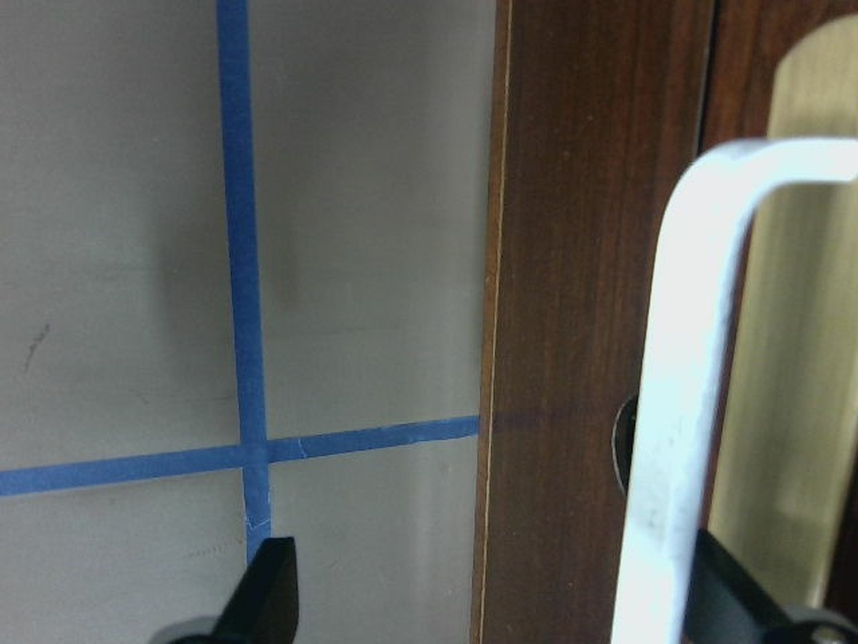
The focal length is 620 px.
side offset the handle seen at column 716, row 195 (metres; positive means left):
-0.036
depth reading for the handle seen at column 716, row 195 (metres):
0.105
